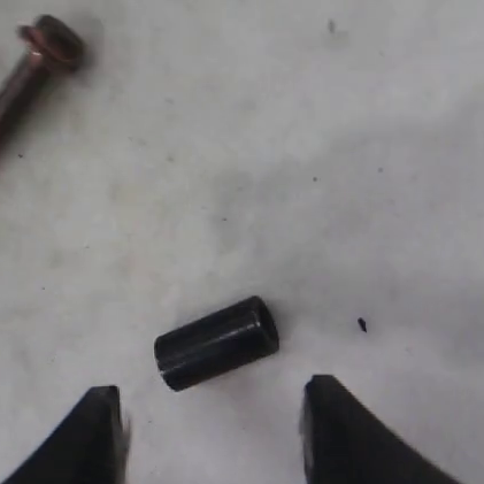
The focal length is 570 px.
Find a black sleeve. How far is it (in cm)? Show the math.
Position in the image: (217, 342)
Opposite edges: (159, 368), (273, 320)
Size in the image = √((273 − 159)² + (368 − 320)²) = 124 px
Physical size ≈ 3.3 cm
Distance from the camera = focal length × physical size / size in the image = 570 × 3.3 / 124 = 15.2 cm
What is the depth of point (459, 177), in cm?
13.8
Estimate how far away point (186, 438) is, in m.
0.165
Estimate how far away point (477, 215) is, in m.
0.139
